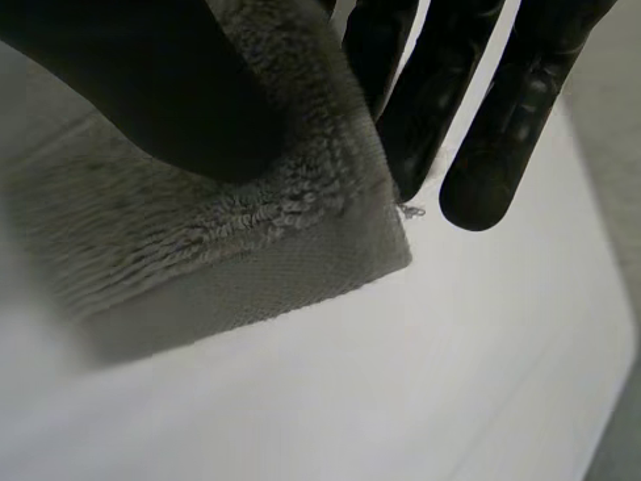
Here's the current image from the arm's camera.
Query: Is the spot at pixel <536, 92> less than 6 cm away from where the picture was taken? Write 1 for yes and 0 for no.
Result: 0
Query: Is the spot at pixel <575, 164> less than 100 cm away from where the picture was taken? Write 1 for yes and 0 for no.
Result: 1
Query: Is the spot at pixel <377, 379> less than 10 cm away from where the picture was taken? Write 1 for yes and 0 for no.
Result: 0
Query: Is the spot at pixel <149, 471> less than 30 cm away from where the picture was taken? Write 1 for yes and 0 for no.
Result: 1
